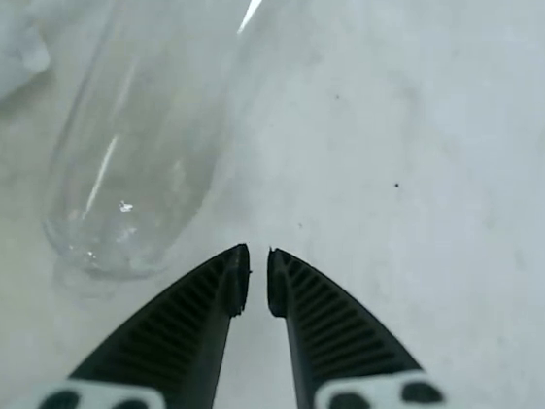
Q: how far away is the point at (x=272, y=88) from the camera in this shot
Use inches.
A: 5.0 in
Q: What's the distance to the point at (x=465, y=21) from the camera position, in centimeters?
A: 11.9 cm
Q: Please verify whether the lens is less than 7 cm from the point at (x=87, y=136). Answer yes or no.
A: no
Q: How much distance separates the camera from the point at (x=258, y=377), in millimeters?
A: 178 mm
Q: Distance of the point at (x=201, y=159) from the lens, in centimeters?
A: 13.8 cm
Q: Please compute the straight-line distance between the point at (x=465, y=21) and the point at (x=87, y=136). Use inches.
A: 4.5 in
